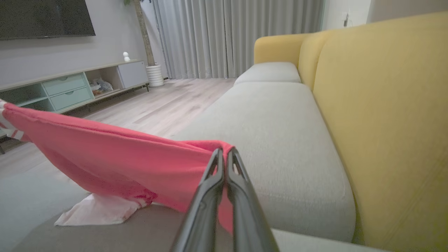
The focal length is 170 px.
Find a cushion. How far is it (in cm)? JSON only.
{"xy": [265, 75], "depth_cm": 147.8}
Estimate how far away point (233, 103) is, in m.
0.834
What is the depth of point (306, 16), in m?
2.608
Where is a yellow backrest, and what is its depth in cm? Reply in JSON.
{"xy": [380, 92], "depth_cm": 35.7}
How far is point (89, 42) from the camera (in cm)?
216.7
